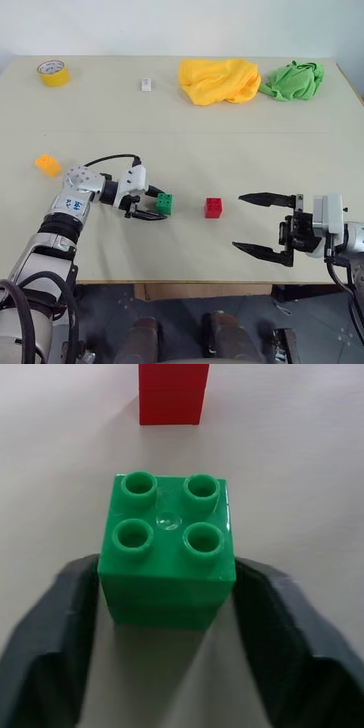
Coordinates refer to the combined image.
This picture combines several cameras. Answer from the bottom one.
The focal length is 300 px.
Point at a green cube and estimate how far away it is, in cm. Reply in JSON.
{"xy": [167, 547], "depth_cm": 7.9}
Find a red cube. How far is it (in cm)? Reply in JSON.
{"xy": [174, 395], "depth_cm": 14.1}
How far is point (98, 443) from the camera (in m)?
0.152
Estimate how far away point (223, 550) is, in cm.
7.8
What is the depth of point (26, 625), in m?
0.066
